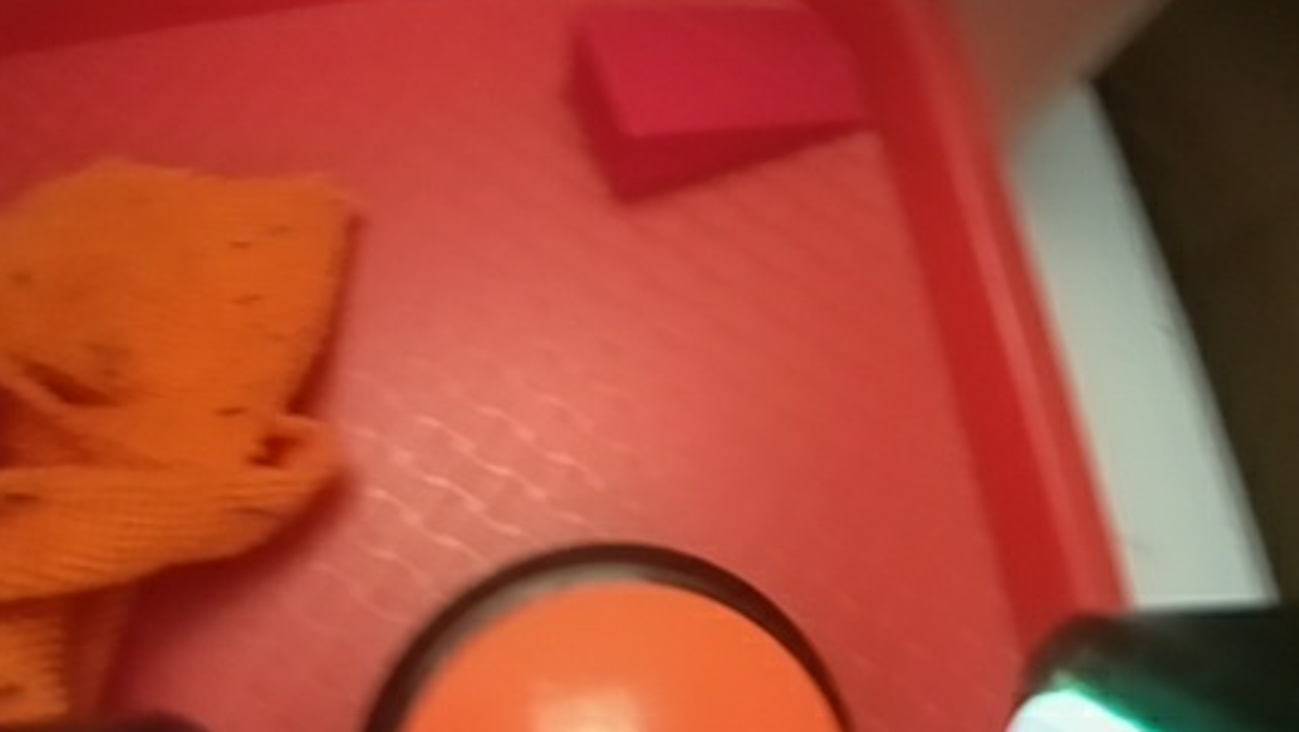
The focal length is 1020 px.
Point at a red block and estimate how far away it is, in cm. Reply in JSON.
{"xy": [696, 93], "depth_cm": 19.6}
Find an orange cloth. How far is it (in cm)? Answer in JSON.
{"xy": [29, 415], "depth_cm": 13.9}
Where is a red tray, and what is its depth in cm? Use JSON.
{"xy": [776, 369], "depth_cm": 20.3}
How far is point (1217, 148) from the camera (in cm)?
21.5
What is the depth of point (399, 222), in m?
0.201
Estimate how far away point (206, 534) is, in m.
0.148
